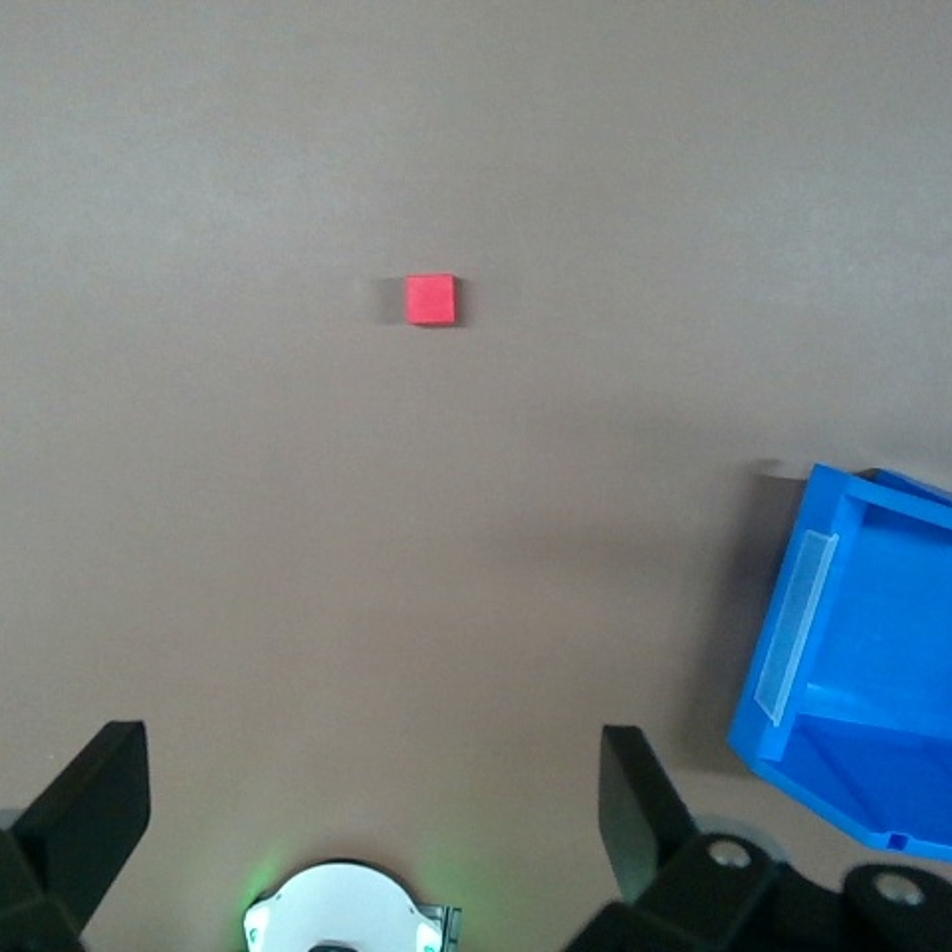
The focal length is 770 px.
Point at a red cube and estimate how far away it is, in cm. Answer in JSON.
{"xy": [429, 292], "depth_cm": 56.8}
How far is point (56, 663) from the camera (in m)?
0.677
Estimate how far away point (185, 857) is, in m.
0.721
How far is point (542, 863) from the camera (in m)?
0.703
